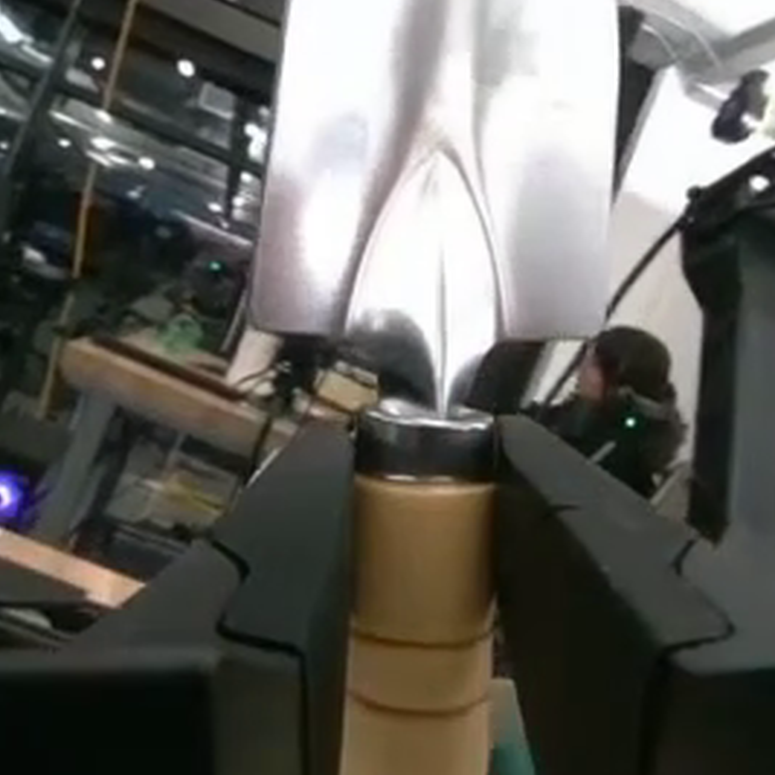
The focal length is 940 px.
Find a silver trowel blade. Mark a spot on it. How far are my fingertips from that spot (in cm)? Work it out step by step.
Where the fingertips would meet: pixel (423, 469), depth ≈ 11.0 cm
Silver trowel blade: pixel (431, 256), depth ≈ 10.2 cm
Forward = object depth − fingertip depth = 10.2 − 11.0 = -0.8 cm
Right of the fingertips ≈ 0.0 cm
Down from the fingertips ≈ -2.4 cm
Total distance = √(forward² + right² + down²) = √((-0.8)² + 0.0² + (-2.4)²) = 2.5 cm
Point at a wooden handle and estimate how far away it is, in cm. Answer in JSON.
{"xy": [419, 683], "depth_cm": 9.4}
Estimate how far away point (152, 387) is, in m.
1.748
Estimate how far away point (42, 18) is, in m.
3.911
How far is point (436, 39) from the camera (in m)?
0.104
